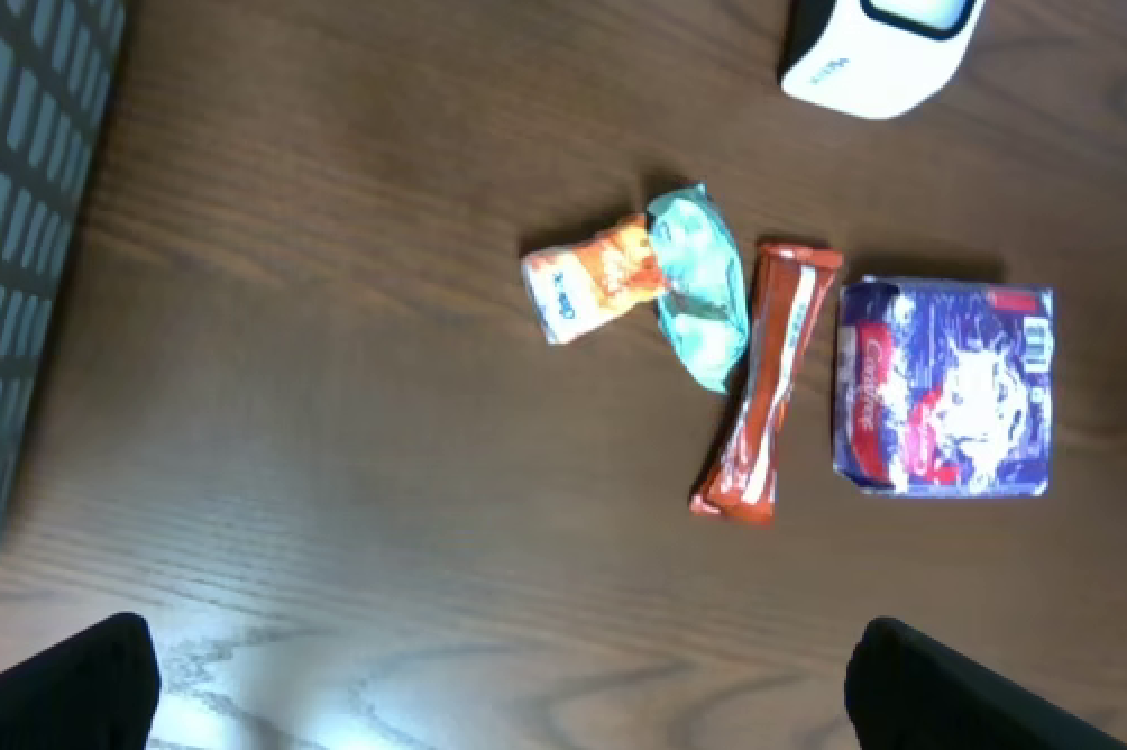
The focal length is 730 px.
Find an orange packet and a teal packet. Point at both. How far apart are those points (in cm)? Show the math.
Orange packet: pixel (793, 266), depth ~ 44.7 cm
Teal packet: pixel (703, 299), depth ~ 41.1 cm
Difference in the image plane ~ 7.1 cm
Depth difference = 44.7 - 41.1 = 3.6 cm
Distance = sqrt(difference in the image plane**2 + depth difference**2) = sqrt(7.1**2 + 3.6**2) = 8.0 cm
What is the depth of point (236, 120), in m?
0.39
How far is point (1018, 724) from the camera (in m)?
0.07
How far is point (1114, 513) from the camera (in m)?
0.53
